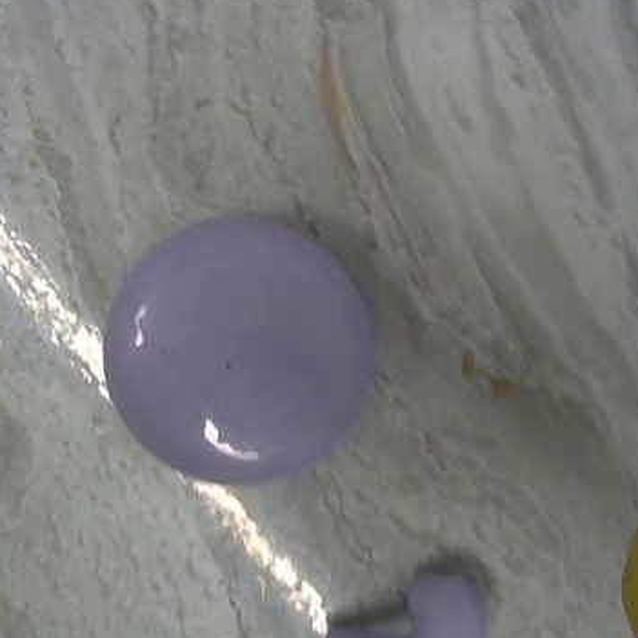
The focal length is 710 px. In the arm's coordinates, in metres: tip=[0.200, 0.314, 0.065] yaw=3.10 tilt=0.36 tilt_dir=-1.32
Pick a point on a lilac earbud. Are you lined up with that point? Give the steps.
Lilac earbud: at (453, 620)
Where the gripper would land: (303, 470)
Offset right in the image ≈ 0.027 m
Offset up in the image ≈ -0.032 m
Image right, in the arm's axes = (cos(yaw), sin(yaw)) = (cos(3.10), sin(3.10)) = (-0.999, 0.042)
Image up, in the arm's axes = (-sin(yaw), cos(yaw)) = (-0.042, -0.999)
Move = offset right · image right + offset up · image up = 0.027 · (-0.999, 0.042) + (-0.032) · (-0.042, -0.999) = (-0.026, 0.033) m
Target = tip + move = (0.200, 0.314) + (-0.026, 0.033) = (0.174, 0.347) m
Length of the move = √((-0.026)² + 0.033²) = 0.042 m
Lined up (within 0.02 m)? 0.042 ≥ 0.02, so no
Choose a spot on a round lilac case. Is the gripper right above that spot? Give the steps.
Round lilac case: at (239, 348)
Where the gripper would land: (303, 470)
Offset right in the image ≈ -0.011 m
Offset up in the image ≈ 0.023 m
Image right, in the arm's axes = (cos(yaw), sin(yaw)) = (cos(3.10), sin(3.10)) = (-0.999, 0.042)
Image up, in the arm's axes = (-sin(yaw), cos(yaw)) = (-0.042, -0.999)
Move = offset right · image right + offset up · image up = -0.011 · (-0.999, 0.042) + 0.023 · (-0.042, -0.999) = (0.010, -0.023) m
Target = tip + move = (0.200, 0.314) + (0.010, -0.023) = (0.210, 0.291) m
Length of the move = √(0.010² + (-0.023)²) = 0.025 m
Lined up (within 0.02 m)? 0.025 ≥ 0.02, so no
